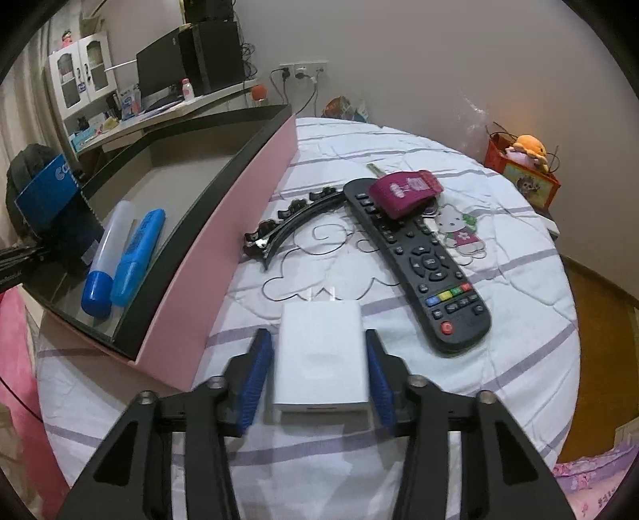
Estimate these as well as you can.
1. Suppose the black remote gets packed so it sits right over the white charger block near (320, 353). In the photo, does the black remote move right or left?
Left.
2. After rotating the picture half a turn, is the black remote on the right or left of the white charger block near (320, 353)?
Left.
